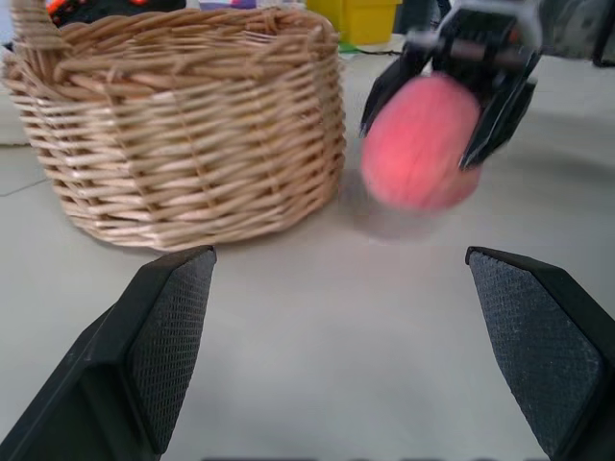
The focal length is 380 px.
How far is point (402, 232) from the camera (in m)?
0.240
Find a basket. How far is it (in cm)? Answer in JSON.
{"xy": [182, 115], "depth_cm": 17.3}
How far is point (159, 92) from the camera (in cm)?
16.7
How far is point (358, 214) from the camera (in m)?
0.255
